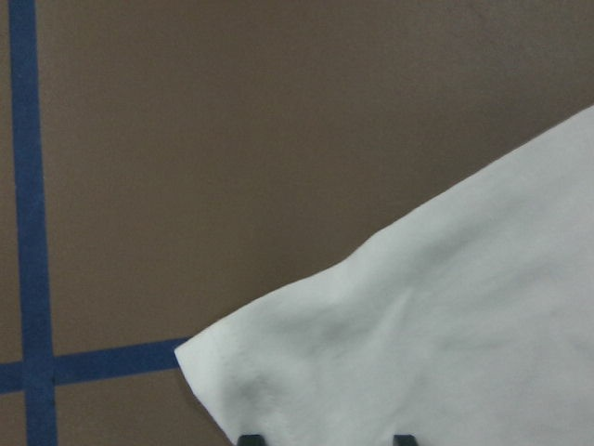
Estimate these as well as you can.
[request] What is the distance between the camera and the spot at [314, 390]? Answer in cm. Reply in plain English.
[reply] The spot at [314, 390] appears at a camera distance of 14.9cm.
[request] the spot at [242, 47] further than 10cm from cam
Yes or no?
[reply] Yes
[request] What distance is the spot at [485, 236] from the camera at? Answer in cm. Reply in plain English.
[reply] The spot at [485, 236] lies at roughly 16.5cm from the camera.
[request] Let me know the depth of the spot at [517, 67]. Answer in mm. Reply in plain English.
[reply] The spot at [517, 67] has a depth from the camera of 178mm.
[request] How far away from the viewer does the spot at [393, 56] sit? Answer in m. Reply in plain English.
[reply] The spot at [393, 56] is at a depth of 0.175m.
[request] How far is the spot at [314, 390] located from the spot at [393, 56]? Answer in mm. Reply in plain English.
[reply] The spot at [314, 390] and the spot at [393, 56] are 132mm apart.
